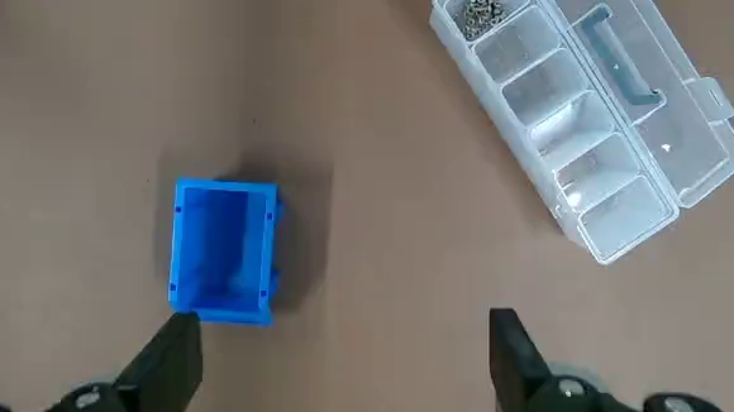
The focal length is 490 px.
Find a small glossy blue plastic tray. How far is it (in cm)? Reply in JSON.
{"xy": [224, 278], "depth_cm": 62.1}
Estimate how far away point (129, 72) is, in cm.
62.4
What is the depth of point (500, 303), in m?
0.630
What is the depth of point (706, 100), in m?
0.559
